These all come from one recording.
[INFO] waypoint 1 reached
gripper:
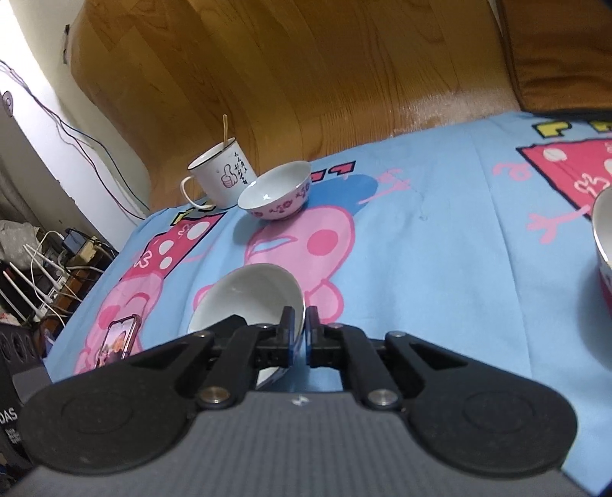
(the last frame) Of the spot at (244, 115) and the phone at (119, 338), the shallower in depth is the phone at (119, 338).
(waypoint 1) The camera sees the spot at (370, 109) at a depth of 15.5 inches.
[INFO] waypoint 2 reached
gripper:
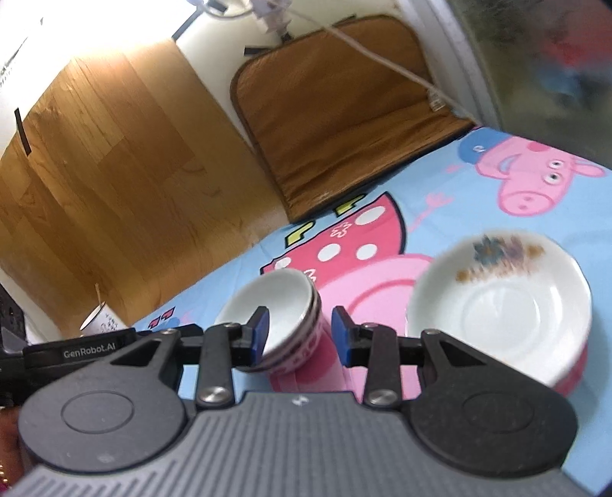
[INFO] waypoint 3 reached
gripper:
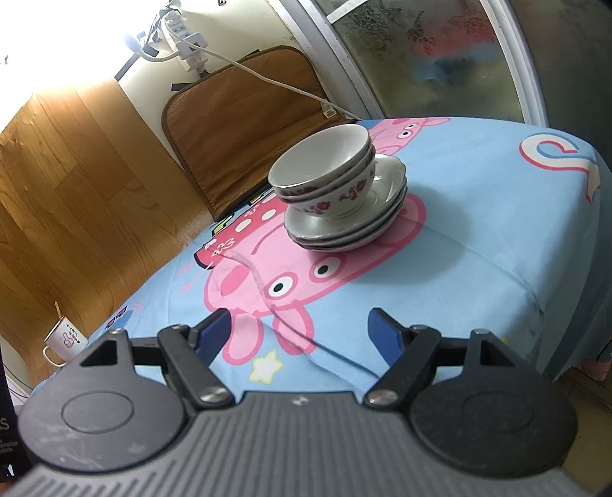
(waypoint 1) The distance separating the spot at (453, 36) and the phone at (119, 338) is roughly 24.0 inches.
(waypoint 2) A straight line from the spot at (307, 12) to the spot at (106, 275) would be 28.1 inches long.
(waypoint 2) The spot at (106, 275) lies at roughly 22.4 inches from the camera.
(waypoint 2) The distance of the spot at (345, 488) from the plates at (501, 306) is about 6.4 inches.
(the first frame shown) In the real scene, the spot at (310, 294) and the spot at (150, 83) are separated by 20.7 inches, point to point.
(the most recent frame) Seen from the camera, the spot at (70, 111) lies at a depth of 17.0 inches.
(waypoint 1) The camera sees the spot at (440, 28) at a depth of 10.8 inches.
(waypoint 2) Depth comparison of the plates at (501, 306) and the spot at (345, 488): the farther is the plates at (501, 306).
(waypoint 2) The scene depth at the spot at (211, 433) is 1.7 inches.
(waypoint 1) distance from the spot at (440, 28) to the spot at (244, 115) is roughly 14.3 inches
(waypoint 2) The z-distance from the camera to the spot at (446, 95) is 18.6 inches.
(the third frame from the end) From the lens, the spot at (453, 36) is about 10.9 inches away.
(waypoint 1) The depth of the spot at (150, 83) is 17.6 inches.
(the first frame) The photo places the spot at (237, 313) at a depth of 7.1 inches.
